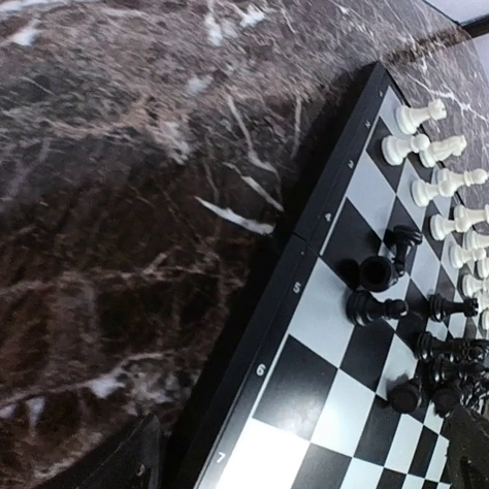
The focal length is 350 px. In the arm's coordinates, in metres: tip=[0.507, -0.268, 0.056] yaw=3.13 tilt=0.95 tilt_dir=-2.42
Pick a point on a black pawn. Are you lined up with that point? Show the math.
Black pawn: pixel (364, 308)
Going straight down, the gripper lands at: (251, 417)
Error right in the image ≈ 0.059 m
Error up in the image ≈ 0.037 m
Image right, in the arm's axes = (cos(yaw), sin(yaw)) = (cos(3.13), sin(3.13)) = (-1.000, 0.012)
Image up, in the arm's axes = (-sin(yaw), cos(yaw)) = (-0.012, -1.000)
Move = error right * image right + error up * image up = 0.059 * (-1.000, 0.012) + 0.037 * (-0.012, -1.000) = (-0.059, -0.036) m
New position = tip + move = (0.507, -0.268) + (-0.059, -0.036) = (0.448, -0.304) m
Distance to move = sqrt((-0.059)^2 + (-0.036)^2) = 0.069 m
Lined up (within 0.02 m)? 0.069 >= 0.02, so no
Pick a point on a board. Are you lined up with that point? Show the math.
Board: pixel (310, 425)
Going straight down, the gripper lands at: (251, 417)
Error right in the image ≈ 0.030 m
Error up in the image ≈ -0.010 m
Image right, in the arm's axes = (cos(yaw), sin(yaw)) = (cos(3.13), sin(3.13)) = (-1.000, 0.012)
Image up, in the arm's axes = (-sin(yaw), cos(yaw)) = (-0.012, -1.000)
Move = error right * image right + error up * image up = 0.030 * (-1.000, 0.012) + (-0.010) * (-0.012, -1.000) = (-0.030, 0.010) m
New position = tip + move = (0.507, -0.268) + (-0.030, 0.010) = (0.477, -0.258) m
Distance to move = sqrt((-0.030)^2 + 0.010^2) = 0.032 m
Lined up (within 0.02 m)? 0.032 >= 0.02, so no
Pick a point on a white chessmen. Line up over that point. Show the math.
White chessmen: pixel (408, 118)
Going straight down, the gripper lands at: (251, 417)
Error right in the image ≈ 0.116 m
Error up in the image ≈ 0.154 m
Image right, in the arm's axes = (cos(yaw), sin(yaw)) = (cos(3.13), sin(3.13)) = (-1.000, 0.012)
Image up, in the arm's axes = (-sin(yaw), cos(yaw)) = (-0.012, -1.000)
Move = error right * image right + error up * image up = 0.116 * (-1.000, 0.012) + 0.154 * (-0.012, -1.000) = (-0.118, -0.153) m
New position = tip + move = (0.507, -0.268) + (-0.118, -0.153) = (0.389, -0.421) m
Distance to move = sqrt((-0.118)^2 + (-0.153)^2) = 0.193 m
Lined up to begin with (within 0.02 m)? 0.193 >= 0.02, so no
